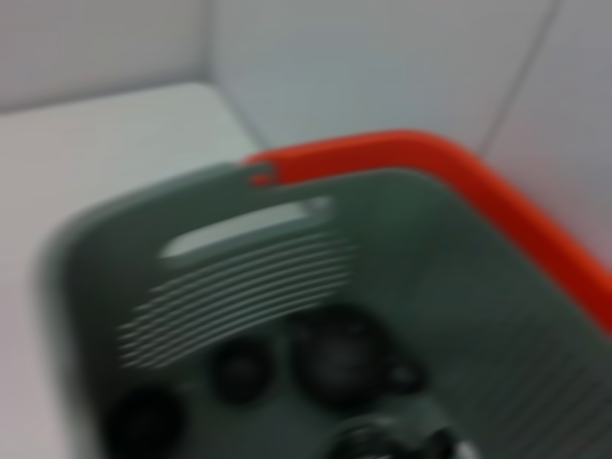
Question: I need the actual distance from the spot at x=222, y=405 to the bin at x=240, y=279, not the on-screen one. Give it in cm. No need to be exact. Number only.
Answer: 10

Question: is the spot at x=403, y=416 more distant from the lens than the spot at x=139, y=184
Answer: nope

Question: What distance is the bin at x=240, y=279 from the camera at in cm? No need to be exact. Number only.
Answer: 42

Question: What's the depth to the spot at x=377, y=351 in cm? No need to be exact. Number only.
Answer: 45

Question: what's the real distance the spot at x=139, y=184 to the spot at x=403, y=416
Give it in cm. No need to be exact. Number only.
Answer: 34

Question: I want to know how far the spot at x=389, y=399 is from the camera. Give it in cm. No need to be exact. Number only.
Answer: 46

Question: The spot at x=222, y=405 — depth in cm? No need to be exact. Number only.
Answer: 44

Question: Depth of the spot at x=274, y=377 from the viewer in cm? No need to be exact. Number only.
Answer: 46

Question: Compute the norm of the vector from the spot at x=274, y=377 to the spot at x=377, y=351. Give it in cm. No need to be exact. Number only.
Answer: 8

